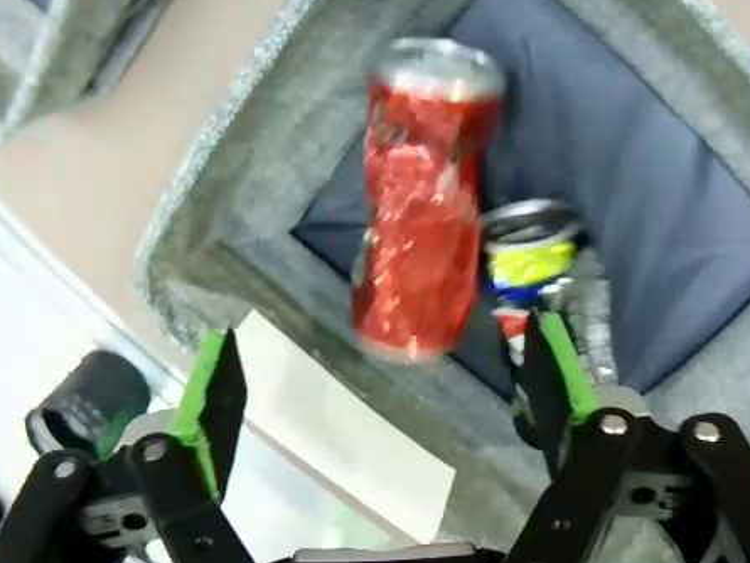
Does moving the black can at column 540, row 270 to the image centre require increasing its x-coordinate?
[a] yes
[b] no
[b]
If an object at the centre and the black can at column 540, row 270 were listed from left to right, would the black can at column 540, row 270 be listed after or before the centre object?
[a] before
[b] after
[b]
